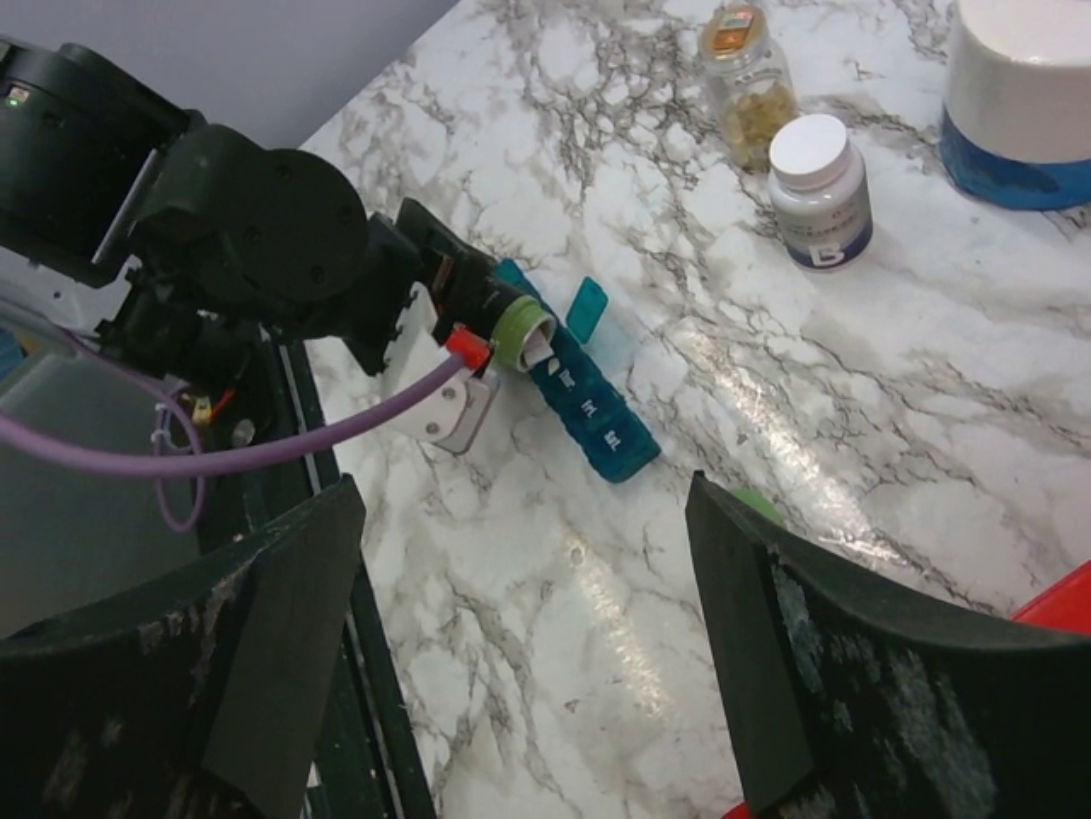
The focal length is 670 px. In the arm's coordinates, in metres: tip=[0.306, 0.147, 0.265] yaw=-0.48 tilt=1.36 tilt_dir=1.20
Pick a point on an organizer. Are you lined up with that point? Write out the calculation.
Organizer: at (597, 418)
Going straight down, the gripper lands at: (753, 639)
Offset right in the picture ≈ -0.072 m
Offset up in the picture ≈ 0.133 m
Picture right, in the arm's axes = (cos(yaw), sin(yaw)) = (cos(-0.48), sin(-0.48)) = (0.887, -0.462)
Picture up, in the arm's axes = (-sin(yaw), cos(yaw)) = (0.462, 0.887)
Move = offset right * picture right + offset up * picture up = -0.072 * (0.887, -0.462) + 0.133 * (0.462, 0.887) = (-0.002, 0.151) m
Target = tip + move = (0.306, 0.147) + (-0.002, 0.151) = (0.304, 0.298) m
Length of the move = sqrt((-0.002)^2 + 0.151^2) = 0.151 m
Lined up (within 0.02 m)? 0.151 >= 0.02, so no
